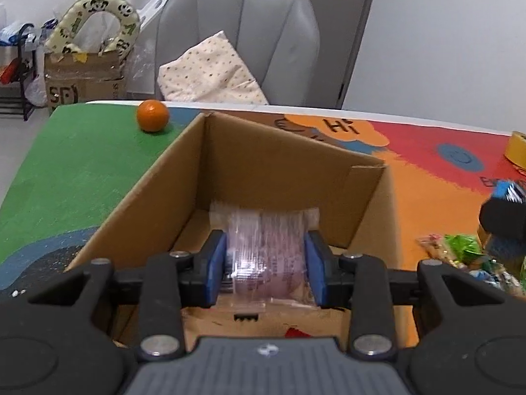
Input: Someone told to hand over the right one of the orange at (152, 114) and the yellow tape roll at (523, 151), as seen in this photo, gives the orange at (152, 114). Was that wrong?
Output: yes
Input: If you stuck a marker halfway between the orange at (152, 114) and the yellow tape roll, which side of the marker would the orange at (152, 114) be on, right or left?
Output: left
